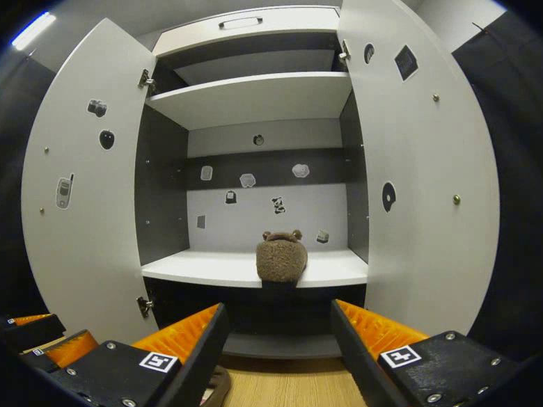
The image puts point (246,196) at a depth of 67.9 centimeters.
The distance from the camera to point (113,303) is 30.1 centimeters.
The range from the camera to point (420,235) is 19.1 centimeters.
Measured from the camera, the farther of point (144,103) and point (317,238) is point (317,238).
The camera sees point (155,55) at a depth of 39.6 centimeters.
